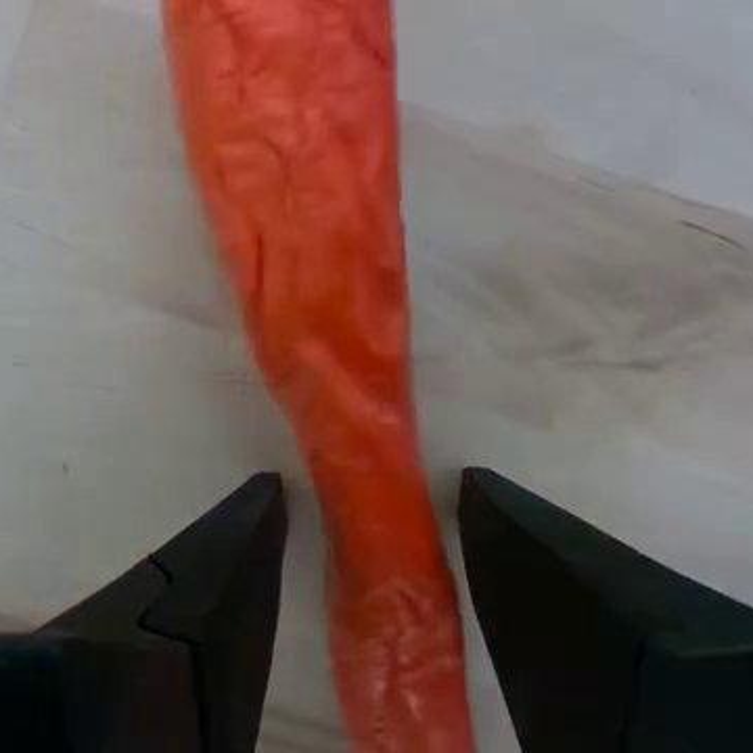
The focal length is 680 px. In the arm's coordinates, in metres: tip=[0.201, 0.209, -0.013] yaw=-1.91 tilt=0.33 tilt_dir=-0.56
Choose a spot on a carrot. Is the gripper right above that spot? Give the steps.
Carrot: at (281, 61)
Spot straight below the gripper: (365, 500)
Offset right in the image: about -0.013 m
Offset up in the image: about 0.064 m
Image right, in the arm's axes = (cos(yaw), sin(yaw)) = (cos(-1.91), sin(-1.91)) = (-0.333, -0.943)
Image up, in the arm's axes = (-sin(yaw), cos(yaw)) = (0.943, -0.333)
Move = offset right * image right + offset up * image up = -0.013 * (-0.333, -0.943) + 0.064 * (0.943, -0.333) = (0.065, -0.009) m
Target = tip + move = (0.201, 0.209) + (0.065, -0.009) = (0.266, 0.200) m
Distance to move = sqrt(0.065^2 + (-0.009)^2) = 0.066 m
Lined up (within 0.02 m)? 0.066 >= 0.02, so no
